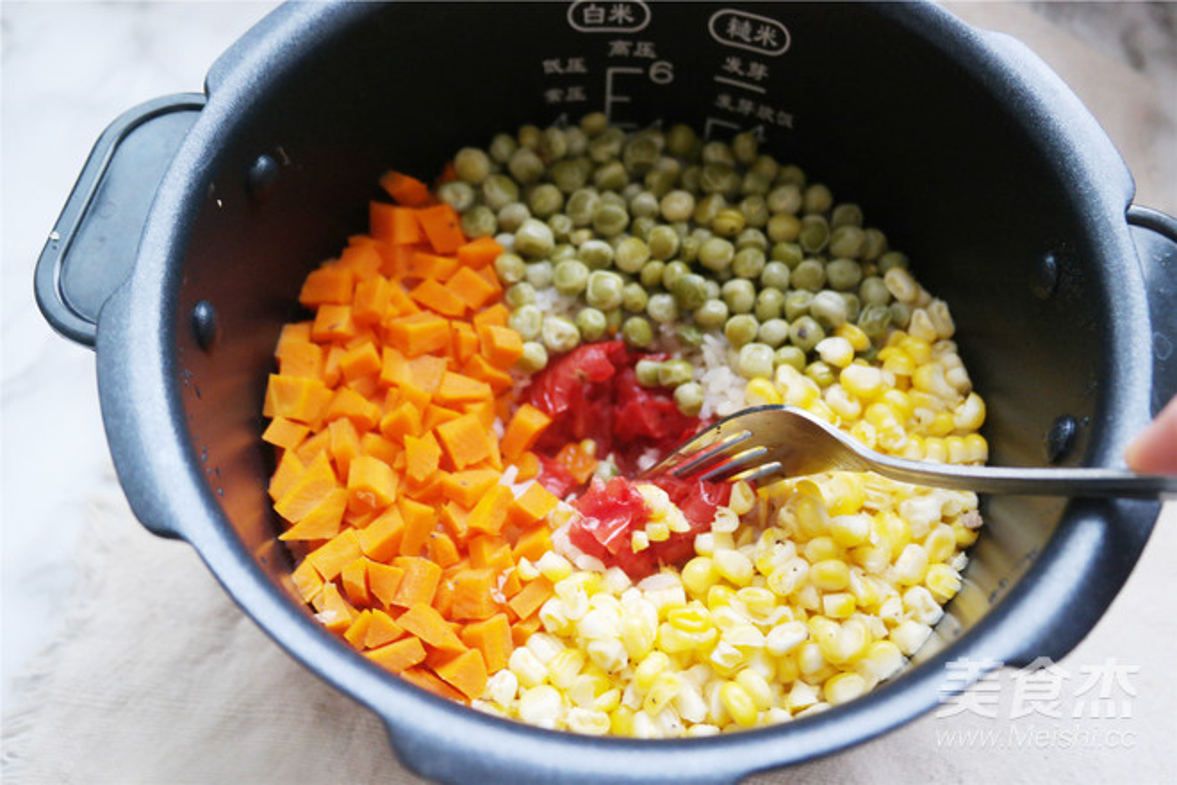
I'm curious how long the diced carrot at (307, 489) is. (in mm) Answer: 17 mm
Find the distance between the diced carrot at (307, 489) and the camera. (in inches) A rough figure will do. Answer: 15 in
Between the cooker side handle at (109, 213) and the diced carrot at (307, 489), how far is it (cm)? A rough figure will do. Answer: 8 cm
